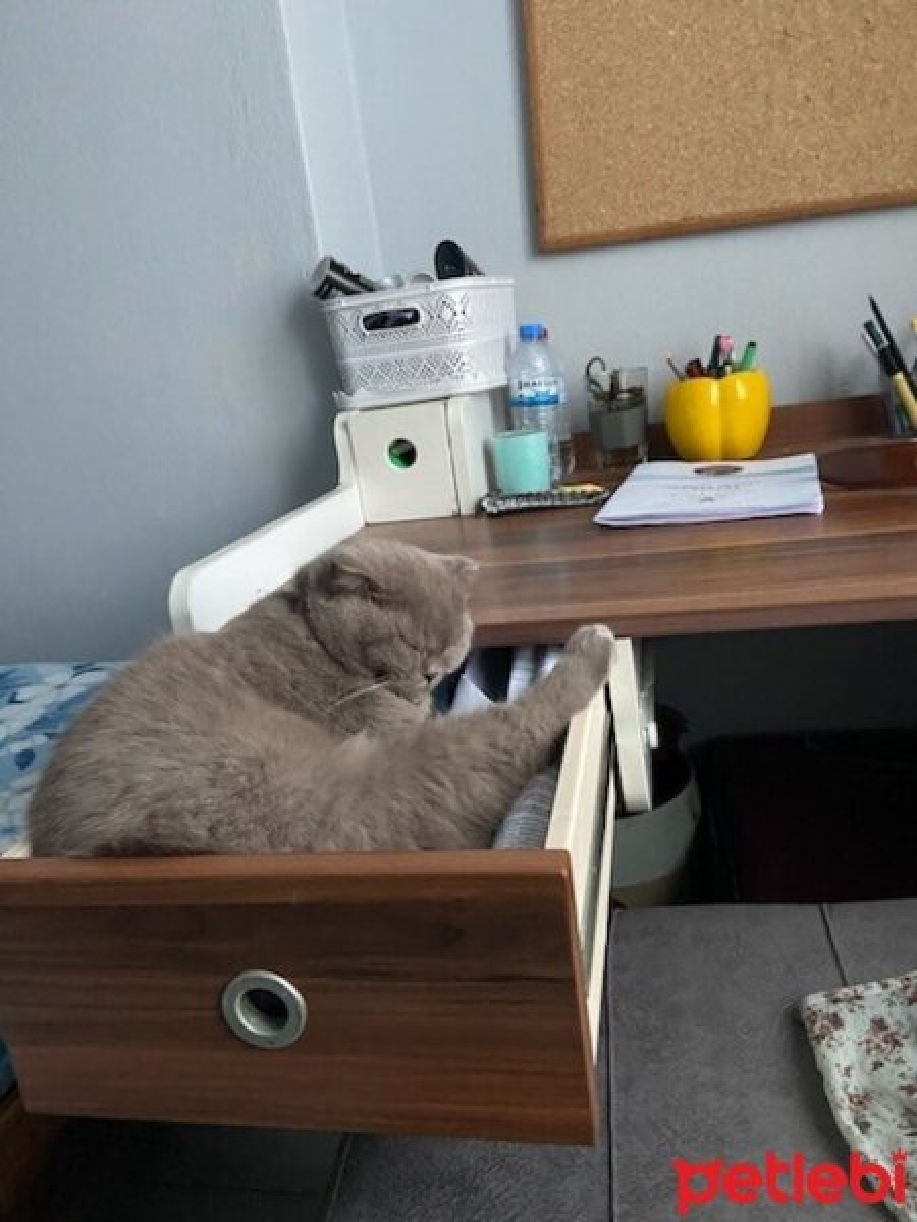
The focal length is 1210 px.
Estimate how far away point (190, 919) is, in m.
0.895
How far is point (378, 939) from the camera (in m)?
0.871
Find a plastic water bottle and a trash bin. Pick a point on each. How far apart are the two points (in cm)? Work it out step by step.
Plastic water bottle: pixel (541, 396), depth ≈ 160.6 cm
Trash bin: pixel (661, 829), depth ≈ 151.1 cm
Gap in the image plane ≈ 57.5 cm
Depth gap = 160.6 - 151.1 = 9.5 cm
Distance = √(gap in the image plane² + depth gap²) = √(57.5² + 9.5²) = 58.3 cm
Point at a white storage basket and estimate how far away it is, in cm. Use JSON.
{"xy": [422, 339], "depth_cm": 151.6}
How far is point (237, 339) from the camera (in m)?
1.647
